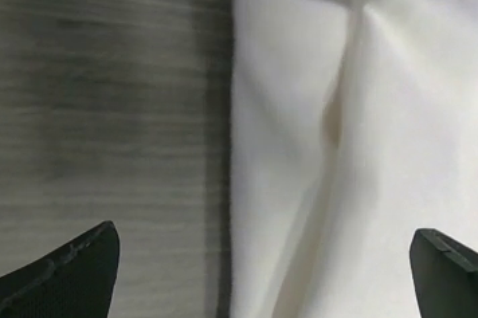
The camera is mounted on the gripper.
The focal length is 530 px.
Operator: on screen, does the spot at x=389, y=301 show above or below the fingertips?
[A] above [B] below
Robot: B
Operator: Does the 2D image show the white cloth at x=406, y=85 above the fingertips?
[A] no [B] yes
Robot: B
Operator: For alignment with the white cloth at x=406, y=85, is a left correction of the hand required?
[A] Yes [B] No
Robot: B
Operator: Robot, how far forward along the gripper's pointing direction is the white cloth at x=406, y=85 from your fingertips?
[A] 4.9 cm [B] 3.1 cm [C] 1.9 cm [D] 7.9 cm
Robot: A
